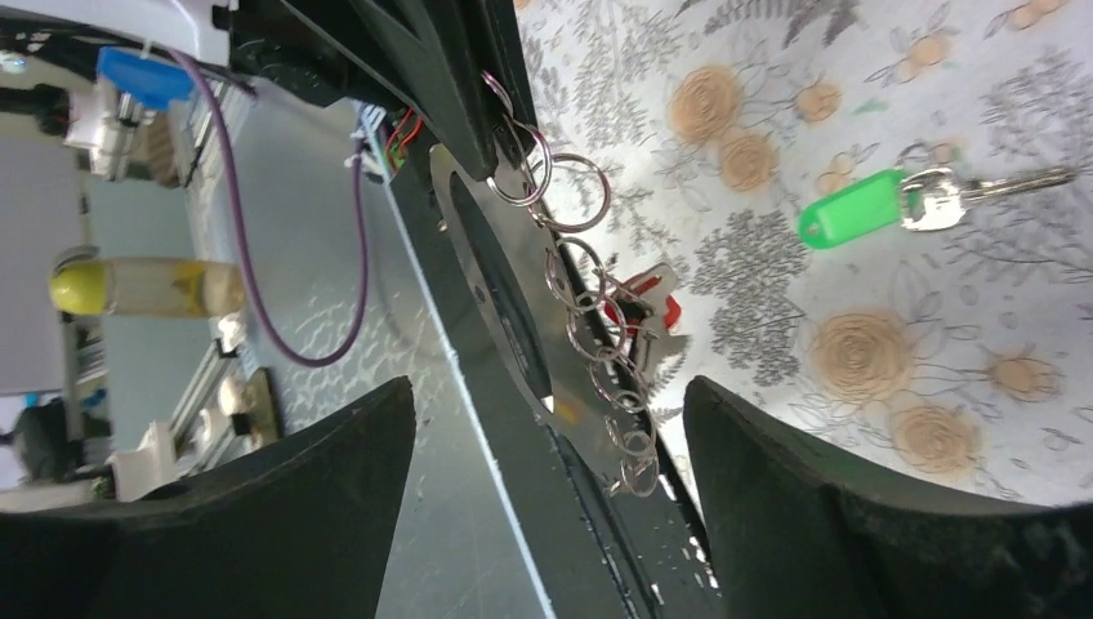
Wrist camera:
<question>After the wrist spins the camera 360 degrees about its viewing axis, where does the thin key at <931, 187> appear, left or right?
(A) left (B) right</question>
<answer>(B)</answer>
<question>If the image were mirrored left to right before planning, on which side, right or left, would the green key at <859, 209> appear?
(A) left (B) right</question>
<answer>(A)</answer>
